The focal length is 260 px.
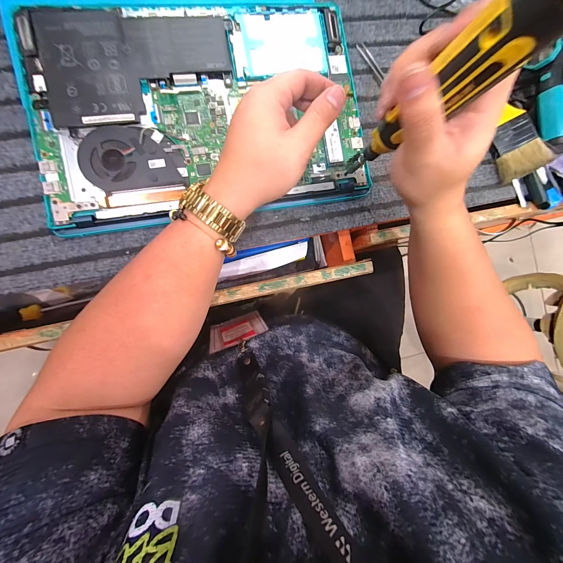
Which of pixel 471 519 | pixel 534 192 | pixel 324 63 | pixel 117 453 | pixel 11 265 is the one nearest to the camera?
pixel 471 519

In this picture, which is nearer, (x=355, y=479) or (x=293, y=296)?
(x=355, y=479)

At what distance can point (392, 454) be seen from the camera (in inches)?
8.05

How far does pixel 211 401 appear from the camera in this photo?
0.954ft

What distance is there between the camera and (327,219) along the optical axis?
0.330 meters

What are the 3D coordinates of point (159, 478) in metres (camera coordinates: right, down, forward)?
(-0.089, 0.144, 0.195)

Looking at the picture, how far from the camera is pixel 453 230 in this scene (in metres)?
0.248

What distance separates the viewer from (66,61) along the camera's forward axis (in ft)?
0.891

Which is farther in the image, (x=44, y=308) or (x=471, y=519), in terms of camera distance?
(x=44, y=308)

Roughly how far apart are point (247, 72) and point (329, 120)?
0.153m

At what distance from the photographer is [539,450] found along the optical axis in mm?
208

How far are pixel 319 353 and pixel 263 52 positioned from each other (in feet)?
1.226

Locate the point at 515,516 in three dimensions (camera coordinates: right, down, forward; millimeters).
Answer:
(160, 160, 180)

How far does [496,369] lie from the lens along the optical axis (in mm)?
277

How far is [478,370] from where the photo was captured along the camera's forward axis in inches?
11.22

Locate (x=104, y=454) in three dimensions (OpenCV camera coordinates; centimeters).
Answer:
(-14.1, 13.8, 21.1)

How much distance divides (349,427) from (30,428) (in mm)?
264

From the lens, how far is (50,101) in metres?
0.272

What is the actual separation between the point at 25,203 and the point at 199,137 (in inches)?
7.82

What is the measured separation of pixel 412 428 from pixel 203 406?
0.209 metres

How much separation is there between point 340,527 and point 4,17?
559 millimetres

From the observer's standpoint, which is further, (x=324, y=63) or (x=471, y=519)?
(x=324, y=63)

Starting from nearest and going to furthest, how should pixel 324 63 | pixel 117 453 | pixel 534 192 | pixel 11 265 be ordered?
1. pixel 117 453
2. pixel 11 265
3. pixel 324 63
4. pixel 534 192
